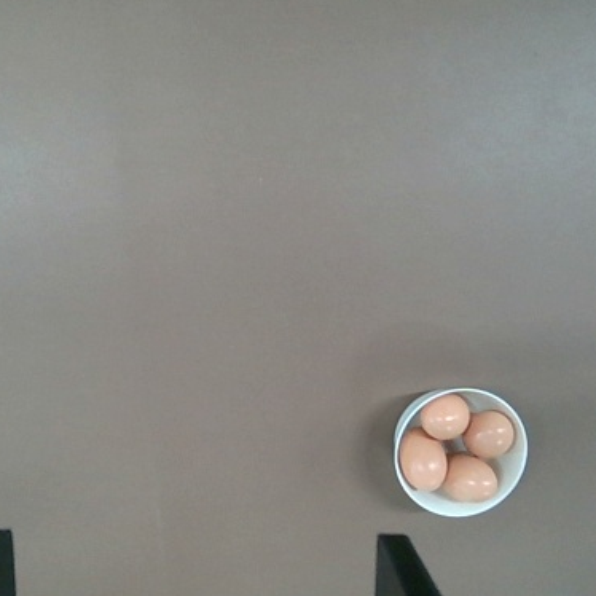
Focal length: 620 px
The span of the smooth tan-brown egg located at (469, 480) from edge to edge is 4.4 centimetres.
